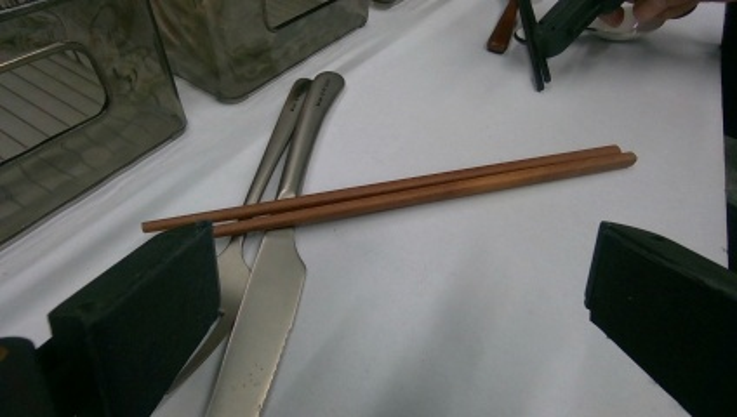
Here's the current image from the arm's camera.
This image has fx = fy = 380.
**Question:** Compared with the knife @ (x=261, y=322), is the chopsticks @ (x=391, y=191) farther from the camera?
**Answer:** yes

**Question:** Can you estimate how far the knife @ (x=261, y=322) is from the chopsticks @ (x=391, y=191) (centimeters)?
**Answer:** 8.1

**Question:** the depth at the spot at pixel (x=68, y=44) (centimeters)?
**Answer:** 13.5

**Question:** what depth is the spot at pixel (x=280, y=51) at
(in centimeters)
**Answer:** 22.9

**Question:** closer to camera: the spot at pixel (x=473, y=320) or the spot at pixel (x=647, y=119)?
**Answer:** spot at pixel (x=473, y=320)

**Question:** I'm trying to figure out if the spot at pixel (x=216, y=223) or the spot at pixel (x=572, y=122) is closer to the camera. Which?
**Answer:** spot at pixel (x=216, y=223)

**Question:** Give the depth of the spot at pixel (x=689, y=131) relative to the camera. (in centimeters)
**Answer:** 25.3

